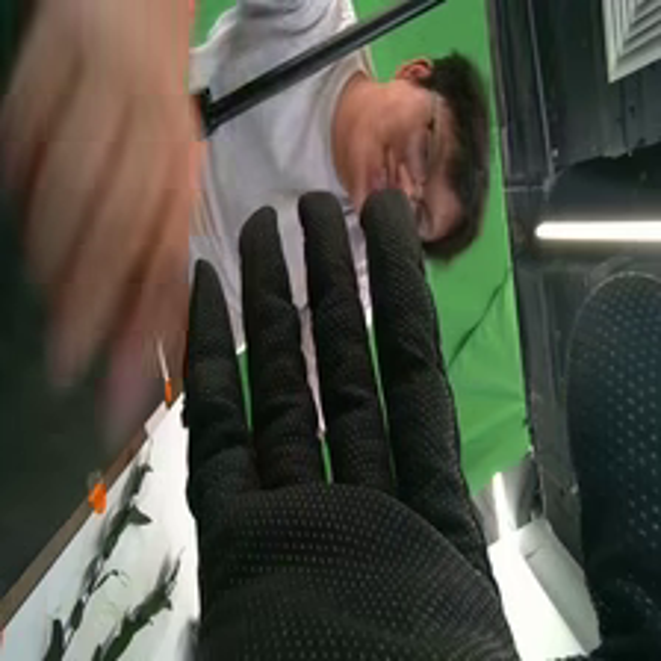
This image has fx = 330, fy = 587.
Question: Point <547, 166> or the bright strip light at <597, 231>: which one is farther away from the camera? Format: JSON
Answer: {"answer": "point <547, 166>"}

